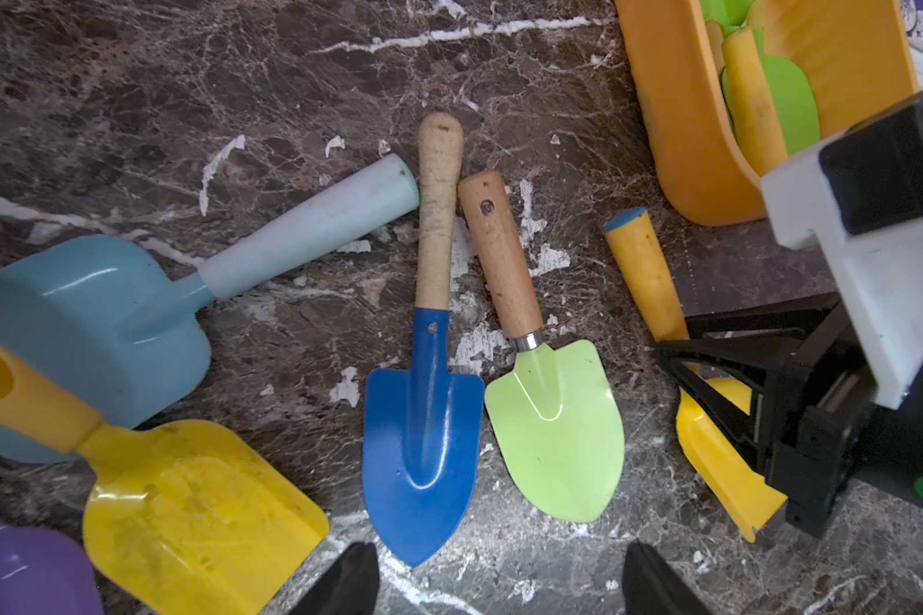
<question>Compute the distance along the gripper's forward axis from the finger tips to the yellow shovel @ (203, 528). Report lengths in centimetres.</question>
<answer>roughly 5.9 cm</answer>
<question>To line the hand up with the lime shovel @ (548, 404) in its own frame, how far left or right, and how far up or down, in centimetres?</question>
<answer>right 2.9 cm, down 4.2 cm</answer>
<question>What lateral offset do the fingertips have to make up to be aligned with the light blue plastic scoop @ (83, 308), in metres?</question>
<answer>left 0.174 m</answer>
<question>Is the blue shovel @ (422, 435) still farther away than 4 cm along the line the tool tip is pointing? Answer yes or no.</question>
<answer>yes</answer>
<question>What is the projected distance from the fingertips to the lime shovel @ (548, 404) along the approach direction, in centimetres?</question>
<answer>roughly 12.3 cm</answer>
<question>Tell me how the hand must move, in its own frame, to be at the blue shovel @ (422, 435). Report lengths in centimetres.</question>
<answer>left 4.0 cm, down 4.3 cm, forward 9.8 cm</answer>
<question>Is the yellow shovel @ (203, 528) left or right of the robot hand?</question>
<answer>left</answer>
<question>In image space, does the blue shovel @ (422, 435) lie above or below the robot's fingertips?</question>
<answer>above</answer>
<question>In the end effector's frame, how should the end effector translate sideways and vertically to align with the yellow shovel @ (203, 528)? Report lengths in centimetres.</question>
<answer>left 13.5 cm, down 6.2 cm</answer>
